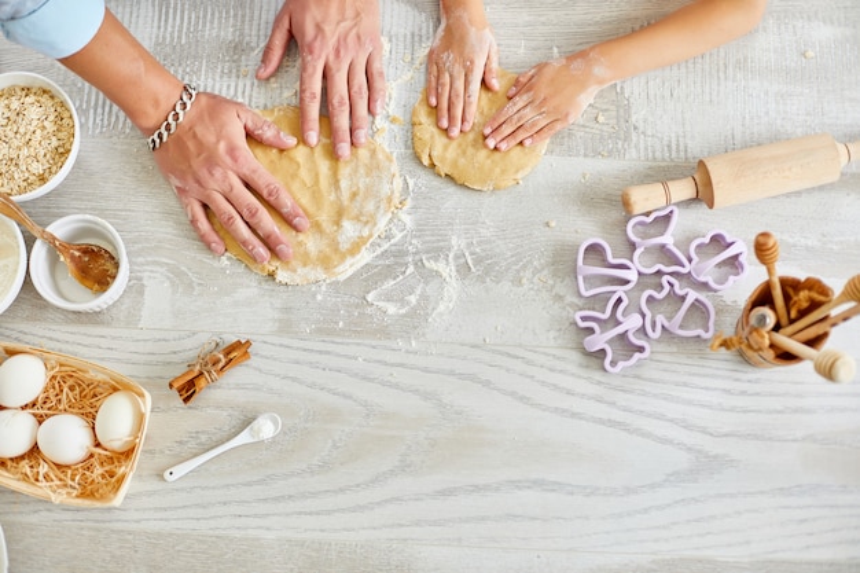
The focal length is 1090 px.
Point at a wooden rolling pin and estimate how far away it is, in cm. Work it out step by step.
Pixel: (750, 175)
Edges: (624, 202), (857, 150)
Size in the image = √((857 − 624)² + (202 − 150)²) = 239 px
Real size ≈ 24.2 cm
Distance = focal length × real size ÷ size in the image = 1090 × 24.2 ÷ 239 = 110.4 cm
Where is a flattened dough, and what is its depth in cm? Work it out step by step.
Pixel: (324, 204)
Edges: (301, 283), (327, 118)
Size in the image = √((327 − 301)² + (283 − 118)²) = 167 px
Real size ≈ 17.4 cm
Distance = focal length × real size ÷ size in the image = 1090 × 17.4 ÷ 167 = 113.6 cm
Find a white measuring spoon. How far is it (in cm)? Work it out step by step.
Pixel: (242, 439)
Edges: (165, 477), (279, 419)
Size in the image = √((279 − 165)² + (477 − 419)²) = 128 px
Real size ≈ 12.8 cm
Distance = focal length × real size ÷ size in the image = 1090 × 12.8 ÷ 128 = 109.0 cm
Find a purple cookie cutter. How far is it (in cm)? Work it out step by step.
Pixel: (613, 331)
Edges: (595, 311), (634, 363)
Size in the image = √((634 − 595)² + (363 − 311)²) = 65 px
Real size ≈ 6.6 cm
Distance = focal length × real size ÷ size in the image = 1090 × 6.6 ÷ 65 = 110.7 cm
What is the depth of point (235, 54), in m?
1.190
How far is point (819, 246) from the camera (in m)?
1.146
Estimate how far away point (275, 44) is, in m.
1.165
